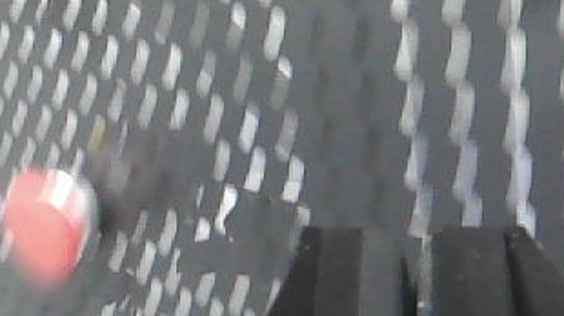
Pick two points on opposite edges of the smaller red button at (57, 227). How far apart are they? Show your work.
Real size ≈ 3.4 cm
Endpoints: (4, 227), (97, 227)
Size in the image = 97 - 4 = 93 px
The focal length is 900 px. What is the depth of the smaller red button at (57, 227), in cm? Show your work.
Distance from the camera = focal length * real size / size in the image = 900 * 3.4 / 93 = 32.9 cm
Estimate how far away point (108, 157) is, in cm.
33.4
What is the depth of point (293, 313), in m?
0.09
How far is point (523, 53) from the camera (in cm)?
22.4
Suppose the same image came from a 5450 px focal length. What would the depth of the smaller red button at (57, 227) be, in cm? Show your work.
Distance from the camera = focal length * real size / size in the image = 5450 * 3.4 / 93 = 199.2 cm
